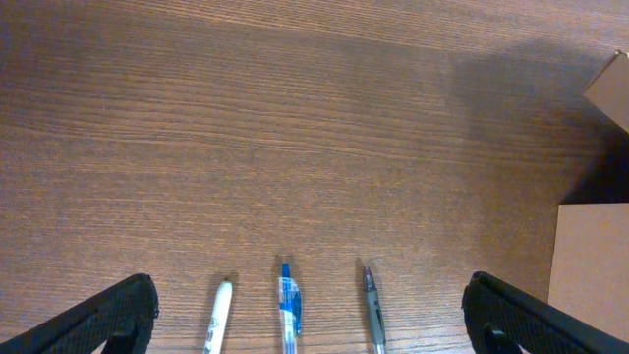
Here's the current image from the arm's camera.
1. Relative to the white marker at <223, 294>, is the gripper positioned on the left or the right in this image? Answer in JSON.
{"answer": "right"}
2. In the camera frame, which vertical direction should the end effector take to reach the white marker at <223, 294>: down or up? Answer in JSON.
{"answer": "down"}
3. Along the horizontal axis, is the blue pen at <289, 289> right of the end effector? Answer in JSON.
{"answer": false}
